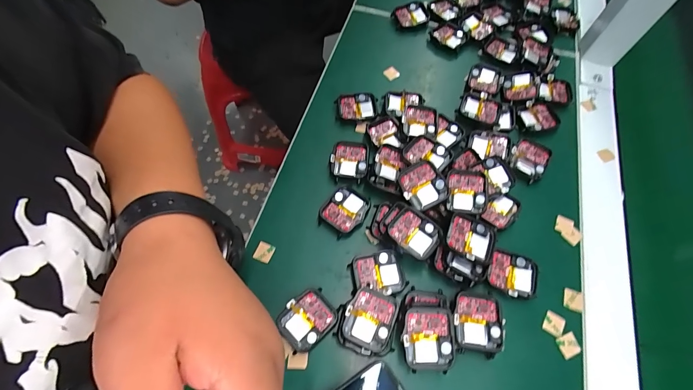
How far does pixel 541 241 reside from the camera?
0.31m

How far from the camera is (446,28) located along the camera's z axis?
42.7 cm

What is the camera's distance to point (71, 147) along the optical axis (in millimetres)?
185

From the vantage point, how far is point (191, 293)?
0.16m

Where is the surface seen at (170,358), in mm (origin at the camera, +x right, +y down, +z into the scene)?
(-73, 67, 139)

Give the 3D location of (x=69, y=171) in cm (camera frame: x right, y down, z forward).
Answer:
(-15.1, -1.3, 18.3)

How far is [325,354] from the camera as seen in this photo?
0.27 meters

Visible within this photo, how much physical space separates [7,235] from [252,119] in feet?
3.79

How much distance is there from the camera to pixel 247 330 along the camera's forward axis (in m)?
0.16

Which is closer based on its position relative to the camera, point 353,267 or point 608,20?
point 353,267

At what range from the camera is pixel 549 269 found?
0.30 metres

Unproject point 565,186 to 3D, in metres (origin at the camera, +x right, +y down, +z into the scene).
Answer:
(0.223, -0.008, 0.341)

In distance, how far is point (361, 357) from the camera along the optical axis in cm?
27.3

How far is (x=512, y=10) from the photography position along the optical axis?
1.495ft

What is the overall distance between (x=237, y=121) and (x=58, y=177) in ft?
3.84

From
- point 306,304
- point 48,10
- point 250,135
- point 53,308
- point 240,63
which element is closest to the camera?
point 53,308

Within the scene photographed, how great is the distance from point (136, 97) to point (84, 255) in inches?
5.77

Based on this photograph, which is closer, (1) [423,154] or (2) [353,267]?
(2) [353,267]

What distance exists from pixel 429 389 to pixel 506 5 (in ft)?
1.60

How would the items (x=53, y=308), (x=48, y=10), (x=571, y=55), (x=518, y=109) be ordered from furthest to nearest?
(x=571, y=55) → (x=518, y=109) → (x=48, y=10) → (x=53, y=308)

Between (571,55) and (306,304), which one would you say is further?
(571,55)

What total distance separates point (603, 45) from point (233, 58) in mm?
597

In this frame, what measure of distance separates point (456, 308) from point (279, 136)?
42.19 inches
